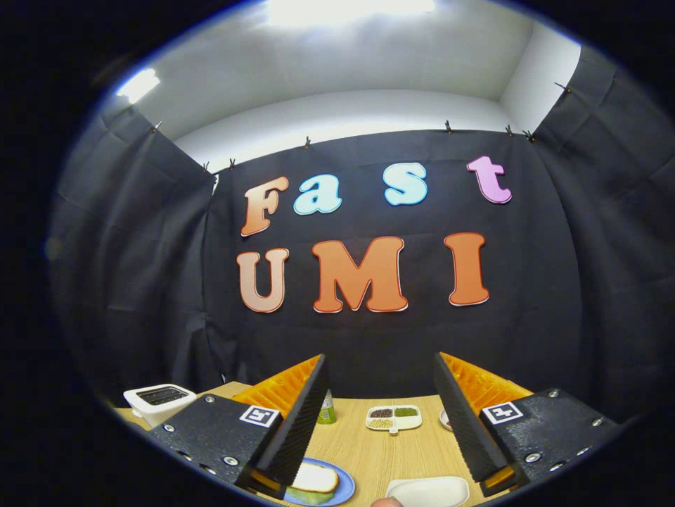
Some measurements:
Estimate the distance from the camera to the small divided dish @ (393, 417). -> Around 482 mm
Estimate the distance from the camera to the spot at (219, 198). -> Around 1275 mm
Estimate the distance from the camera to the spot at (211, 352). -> Around 1005 mm
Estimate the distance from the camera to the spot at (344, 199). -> Around 951 mm
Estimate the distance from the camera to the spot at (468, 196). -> Around 781 mm
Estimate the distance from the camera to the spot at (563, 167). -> Around 530 mm
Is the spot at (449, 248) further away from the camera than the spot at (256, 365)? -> No
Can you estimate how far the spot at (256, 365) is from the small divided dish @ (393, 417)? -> Around 759 mm
